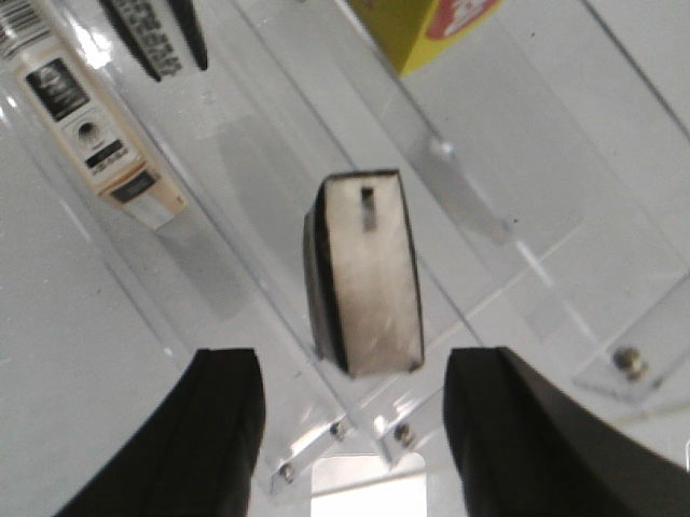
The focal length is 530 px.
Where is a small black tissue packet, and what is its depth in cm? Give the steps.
Position in the image: (360, 266)
Edge pixels: (349, 173), (373, 373)
Span in the image = sqrt((373 - 349)**2 + (373 - 173)**2) = 201 px
Actual span ~ 5.5 cm
Depth = focal length * actual span / span in the image = 530 * 5.5 / 201 = 14.5 cm
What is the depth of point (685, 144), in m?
0.331
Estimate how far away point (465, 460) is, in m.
0.098
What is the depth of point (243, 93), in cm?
30.2
